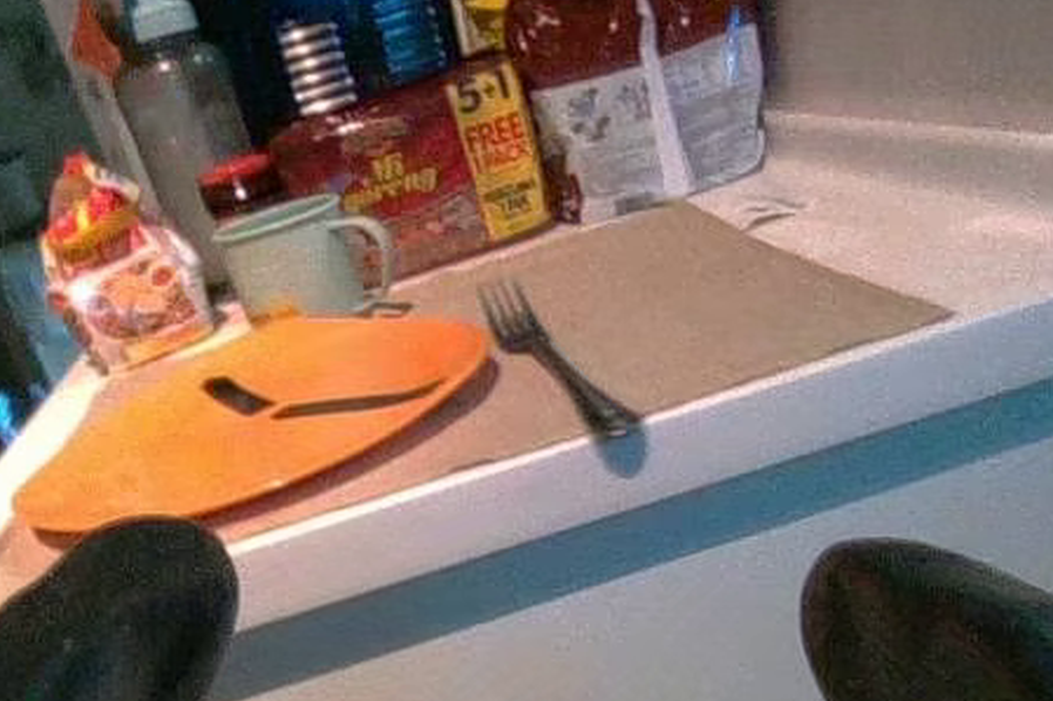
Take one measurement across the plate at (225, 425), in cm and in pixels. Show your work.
Real size ≈ 23.6 cm
Opposite edges: (14, 508), (475, 328)
Size in pixels = √((475 − 14)² + (508 − 328)²) = 495 px
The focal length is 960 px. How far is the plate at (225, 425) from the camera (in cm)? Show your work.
Depth = focal length × real size ÷ size in pixels = 960 × 23.6 ÷ 495 = 45.8 cm
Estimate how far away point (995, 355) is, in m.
0.375
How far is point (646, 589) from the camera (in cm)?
41.1
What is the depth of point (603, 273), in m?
0.562
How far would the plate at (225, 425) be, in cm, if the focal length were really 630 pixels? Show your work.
Depth = focal length × real size ÷ size in pixels = 630 × 23.6 ÷ 495 = 30.0 cm
